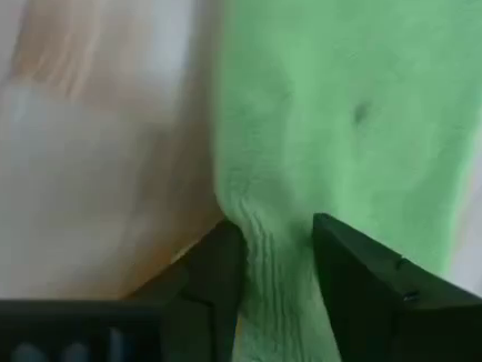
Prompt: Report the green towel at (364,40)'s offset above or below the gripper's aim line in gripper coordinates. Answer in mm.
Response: Up 52 mm.

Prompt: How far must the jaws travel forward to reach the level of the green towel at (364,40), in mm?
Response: 44 mm.

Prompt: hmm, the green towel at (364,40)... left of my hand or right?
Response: right

